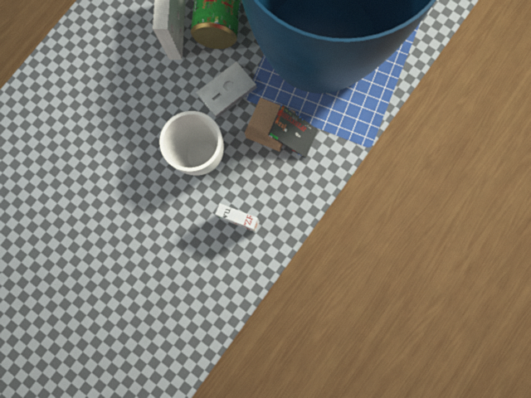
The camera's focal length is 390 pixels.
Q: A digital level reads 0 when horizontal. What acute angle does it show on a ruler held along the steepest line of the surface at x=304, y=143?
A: roughly 36°
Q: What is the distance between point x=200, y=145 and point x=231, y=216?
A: roughly 15.7 centimetres
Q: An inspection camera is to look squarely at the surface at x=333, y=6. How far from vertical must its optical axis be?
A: roughly 0°
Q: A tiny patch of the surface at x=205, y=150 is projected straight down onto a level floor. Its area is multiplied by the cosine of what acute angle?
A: roughly 0°
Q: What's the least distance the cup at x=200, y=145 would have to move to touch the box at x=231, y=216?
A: roughly 5.3 centimetres
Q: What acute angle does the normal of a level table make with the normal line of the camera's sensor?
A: roughly 8°
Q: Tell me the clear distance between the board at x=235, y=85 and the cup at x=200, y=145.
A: roughly 3.2 centimetres
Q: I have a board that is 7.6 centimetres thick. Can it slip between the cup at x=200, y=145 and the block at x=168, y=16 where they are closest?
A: yes
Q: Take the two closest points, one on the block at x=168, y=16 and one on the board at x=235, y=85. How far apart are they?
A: roughly 6.8 centimetres
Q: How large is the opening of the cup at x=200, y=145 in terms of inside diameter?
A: roughly 7.9 centimetres
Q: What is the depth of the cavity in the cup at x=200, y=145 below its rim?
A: roughly 8.5 centimetres
